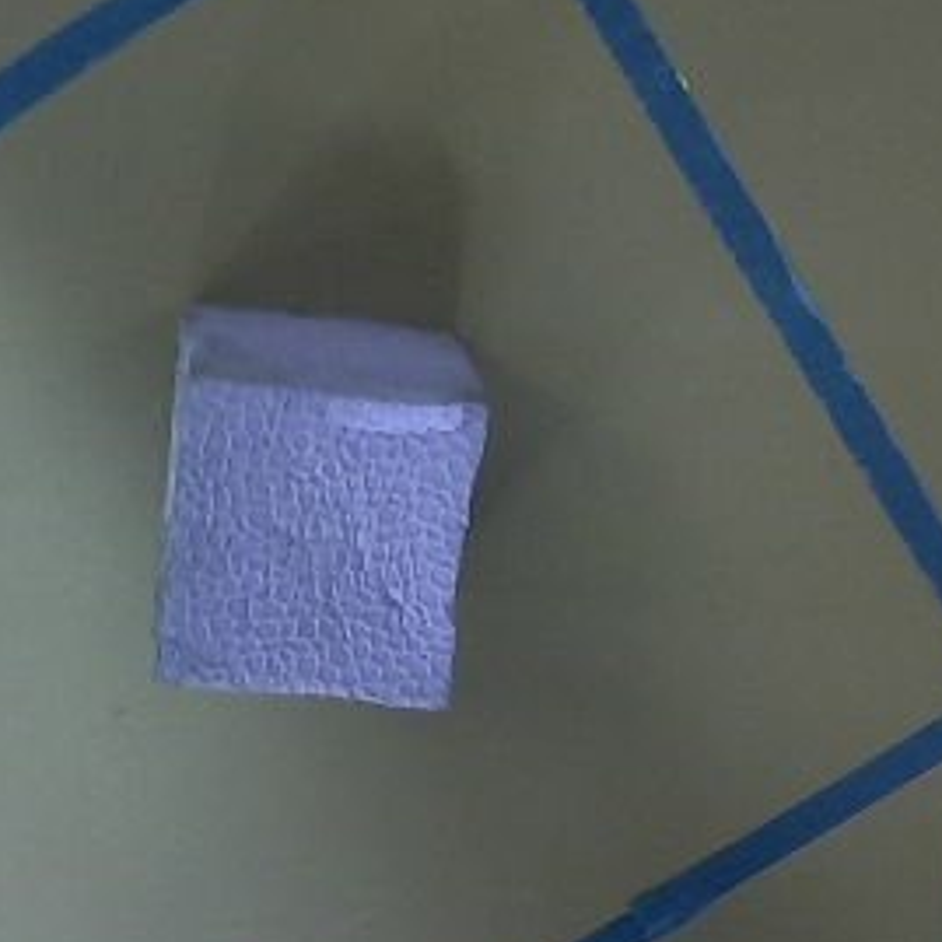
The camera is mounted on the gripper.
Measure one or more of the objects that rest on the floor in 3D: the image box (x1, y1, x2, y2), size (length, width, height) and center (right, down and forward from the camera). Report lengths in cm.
purple cube: [158, 308, 487, 707]; [6.1, 5.5, 6.6]; [-3.1, 0.2, 32.3] cm

